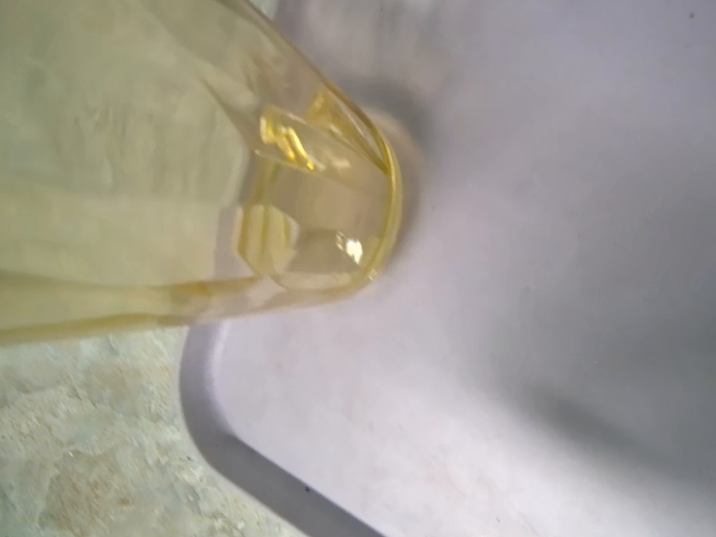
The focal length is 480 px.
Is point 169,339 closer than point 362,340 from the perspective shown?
No

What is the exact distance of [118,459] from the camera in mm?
231

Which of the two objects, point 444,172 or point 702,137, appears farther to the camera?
point 444,172

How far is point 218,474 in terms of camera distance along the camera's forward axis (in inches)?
7.14

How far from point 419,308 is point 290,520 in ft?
0.272

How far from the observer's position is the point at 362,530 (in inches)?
6.44

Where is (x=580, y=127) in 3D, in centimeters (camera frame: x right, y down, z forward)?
(6.4, -3.8, 13.2)

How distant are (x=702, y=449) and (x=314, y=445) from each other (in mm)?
126

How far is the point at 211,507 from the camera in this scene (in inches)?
8.02

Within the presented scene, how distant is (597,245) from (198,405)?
154 millimetres

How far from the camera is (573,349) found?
130mm

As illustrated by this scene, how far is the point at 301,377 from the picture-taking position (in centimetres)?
17.9

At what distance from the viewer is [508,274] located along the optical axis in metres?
0.141

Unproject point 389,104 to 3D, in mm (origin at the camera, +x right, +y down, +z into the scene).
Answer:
(12, -49, 163)

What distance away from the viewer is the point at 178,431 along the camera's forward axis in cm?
21.4

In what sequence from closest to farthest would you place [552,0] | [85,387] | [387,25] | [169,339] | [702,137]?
[702,137], [552,0], [387,25], [169,339], [85,387]

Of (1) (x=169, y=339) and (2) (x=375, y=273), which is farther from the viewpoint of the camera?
(1) (x=169, y=339)

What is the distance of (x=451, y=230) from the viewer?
0.151m

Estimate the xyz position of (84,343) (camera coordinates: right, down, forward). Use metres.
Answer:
(-0.117, 0.033, 0.241)

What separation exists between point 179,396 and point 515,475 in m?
0.125

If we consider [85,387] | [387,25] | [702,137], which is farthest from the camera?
[85,387]

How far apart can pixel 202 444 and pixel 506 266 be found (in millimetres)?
128

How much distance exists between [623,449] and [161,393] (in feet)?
0.600
